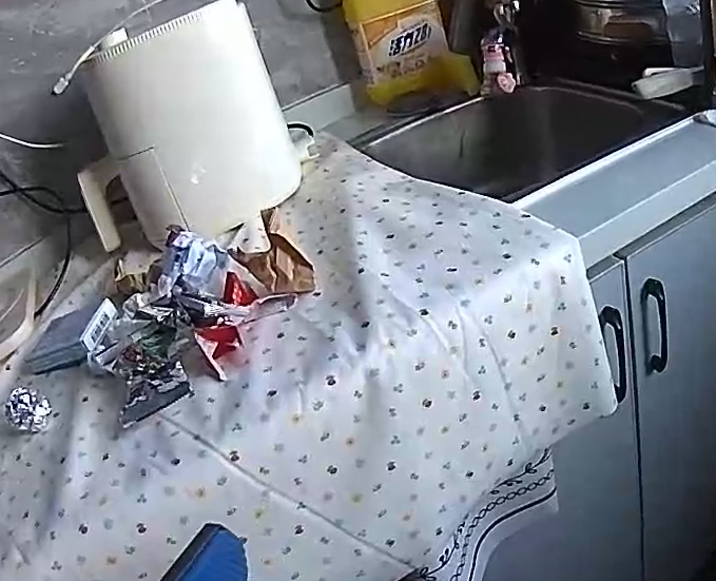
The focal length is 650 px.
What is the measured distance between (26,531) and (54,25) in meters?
0.666

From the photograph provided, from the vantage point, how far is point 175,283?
24.41 inches

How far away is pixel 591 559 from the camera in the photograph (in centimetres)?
77.7

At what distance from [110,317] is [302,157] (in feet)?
1.056

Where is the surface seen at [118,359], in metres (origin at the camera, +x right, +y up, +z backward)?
(-0.210, -0.055, -0.534)

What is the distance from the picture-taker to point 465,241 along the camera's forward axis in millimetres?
553

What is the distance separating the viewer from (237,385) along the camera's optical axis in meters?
0.498

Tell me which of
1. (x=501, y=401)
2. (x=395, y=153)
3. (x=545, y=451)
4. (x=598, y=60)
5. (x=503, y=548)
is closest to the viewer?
(x=501, y=401)

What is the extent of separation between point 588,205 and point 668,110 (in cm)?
23.9

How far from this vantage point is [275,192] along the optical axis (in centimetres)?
75.2

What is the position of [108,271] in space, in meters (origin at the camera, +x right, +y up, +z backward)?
(-0.322, 0.028, -0.788)

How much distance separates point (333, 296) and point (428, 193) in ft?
0.547

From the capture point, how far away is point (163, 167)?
2.264 feet

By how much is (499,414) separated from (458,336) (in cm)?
8.8

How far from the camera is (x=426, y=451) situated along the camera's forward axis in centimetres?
50.0

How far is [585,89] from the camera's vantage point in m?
0.808

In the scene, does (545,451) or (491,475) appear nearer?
(491,475)

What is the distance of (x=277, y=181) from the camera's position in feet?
2.471

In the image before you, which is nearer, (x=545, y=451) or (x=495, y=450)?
(x=495, y=450)

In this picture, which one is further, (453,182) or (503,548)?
(453,182)

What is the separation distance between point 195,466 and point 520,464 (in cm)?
29.0

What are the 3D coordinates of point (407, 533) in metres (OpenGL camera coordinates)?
(0.036, -0.199, -0.509)

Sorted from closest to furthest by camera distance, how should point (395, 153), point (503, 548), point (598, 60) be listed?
point (503, 548) < point (598, 60) < point (395, 153)
